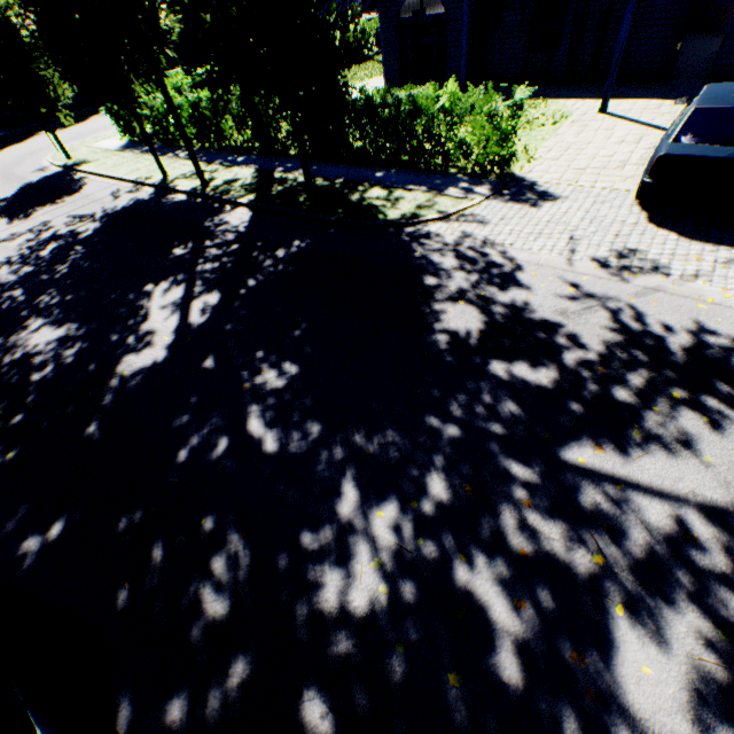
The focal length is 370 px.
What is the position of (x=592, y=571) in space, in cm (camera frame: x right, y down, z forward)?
(198, 179, 322)

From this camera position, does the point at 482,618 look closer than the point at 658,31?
Yes

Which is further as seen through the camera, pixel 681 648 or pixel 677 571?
pixel 677 571

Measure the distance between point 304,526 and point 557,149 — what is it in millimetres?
11496

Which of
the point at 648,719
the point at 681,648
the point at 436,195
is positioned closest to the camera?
the point at 648,719

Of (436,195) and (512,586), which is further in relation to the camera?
(436,195)

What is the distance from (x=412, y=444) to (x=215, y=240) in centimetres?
748

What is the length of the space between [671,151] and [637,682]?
7.65 metres

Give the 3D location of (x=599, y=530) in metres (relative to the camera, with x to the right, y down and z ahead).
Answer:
(2.17, 1.53, 3.43)

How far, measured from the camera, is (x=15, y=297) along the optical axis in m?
8.23

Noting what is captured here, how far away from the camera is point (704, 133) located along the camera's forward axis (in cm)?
620

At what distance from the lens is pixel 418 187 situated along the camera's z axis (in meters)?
9.30

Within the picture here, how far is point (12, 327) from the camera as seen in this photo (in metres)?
7.36

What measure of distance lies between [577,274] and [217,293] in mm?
6566

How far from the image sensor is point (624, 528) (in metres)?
3.42

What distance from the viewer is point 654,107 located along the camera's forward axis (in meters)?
11.4

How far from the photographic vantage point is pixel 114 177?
546 inches

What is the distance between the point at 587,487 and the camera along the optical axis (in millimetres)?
3711

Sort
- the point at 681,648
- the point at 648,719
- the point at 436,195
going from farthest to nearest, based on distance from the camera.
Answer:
the point at 436,195 → the point at 681,648 → the point at 648,719

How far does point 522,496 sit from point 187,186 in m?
13.1

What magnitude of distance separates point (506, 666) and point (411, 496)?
155 centimetres

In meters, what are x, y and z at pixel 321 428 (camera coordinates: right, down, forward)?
(-0.57, 0.78, 4.66)

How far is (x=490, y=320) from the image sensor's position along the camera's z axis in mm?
5617
